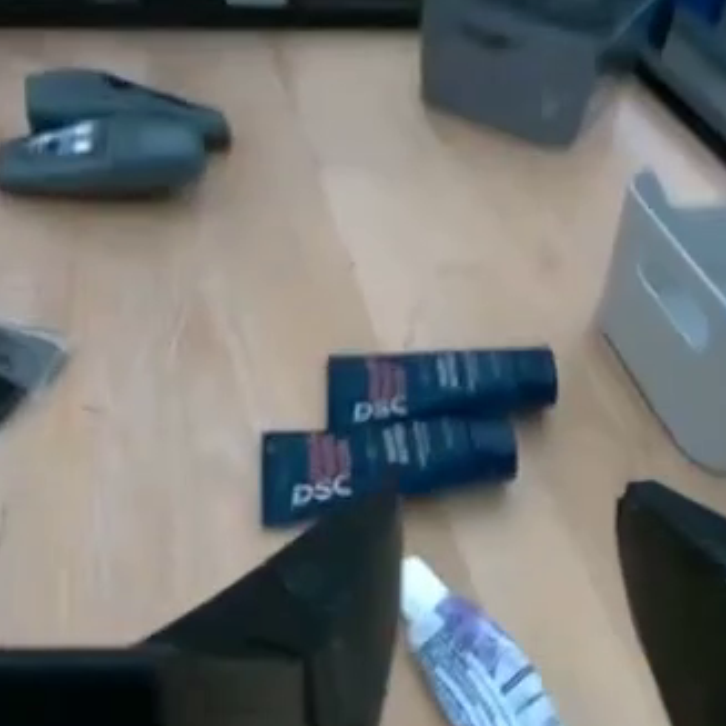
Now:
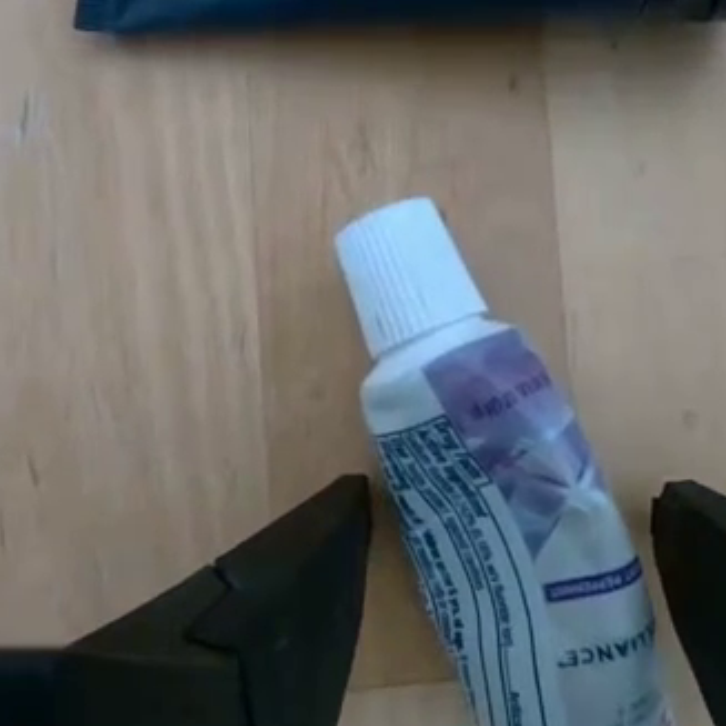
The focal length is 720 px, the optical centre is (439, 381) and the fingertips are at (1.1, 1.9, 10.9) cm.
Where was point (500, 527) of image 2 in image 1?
[476, 671]
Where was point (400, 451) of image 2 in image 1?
[431, 648]
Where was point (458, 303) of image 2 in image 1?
[441, 589]
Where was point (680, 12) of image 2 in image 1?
[490, 486]
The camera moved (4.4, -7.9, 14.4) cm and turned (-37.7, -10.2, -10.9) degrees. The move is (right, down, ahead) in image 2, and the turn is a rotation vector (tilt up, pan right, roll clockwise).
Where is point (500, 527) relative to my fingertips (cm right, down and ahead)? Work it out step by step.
Match in image 1: (476, 671)
Lens distortion: small
Without the rotation = (476, 671) rotated by (37.7, 10.2, 10.9) degrees = (598, 195)
Disparity in y = 195 - 527 = -332 px
Pixels from centre = 195 - 381 = -186 px
Depth = (focal length × move down - pixels from centre × move ahead) / disparity = (720 × (-7.9) - (-186) × 14.4) / (-332) = (-5688 - (-2678.4)) / (-332) = -3009.6 / (-332) = 9.1 cm
Right of the camera = (x - centre x) × depth / focal length = (500 - 439) × 9.1 / 720 = 0.8 cm
Down from the camera = (y - centre y) × depth / focal length = (527 - 381) × 9.1 / 720 = 1.8 cm
Offset = (right, down, depth) - fingertips = (0.8, 1.8, 9.1) - (1.1, 1.9, 10.9) = (-0.3, -0.1, -1.8) cm
If I closed now, would that point be between the fingertips? yes
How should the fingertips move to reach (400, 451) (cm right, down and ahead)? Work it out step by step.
Match in image 1: (431, 648)
Lens distortion: small
Without the rotation = (431, 648) rotated by (37.7, 10.2, 10.9) degrees = (560, 164)
Disparity in y = 164 - 451 = -287 px
Pixels from centre = 164 - 381 = -217 px
Depth = (focal length × move down - pixels from centre × move ahead) / disparity = (720 × (-7.9) - (-217) × 14.4) / (-287) = (-5688 - (-3124.8)) / (-287) = -2563.2 / (-287) = 8.9 cm
Right of the camera = (x - centre x) × depth / focal length = (400 - 439) × 8.9 / 720 = -0.5 cm
Down from the camera = (y - centre y) × depth / focal length = (451 - 381) × 8.9 / 720 = 0.9 cm
Offset = (right, down, depth) - fingertips = (-0.5, 0.9, 8.9) - (1.1, 1.9, 10.9) = (-1.6, -1.0, -2.0) cm
If I closed now, would that point be between the fingertips? maybe
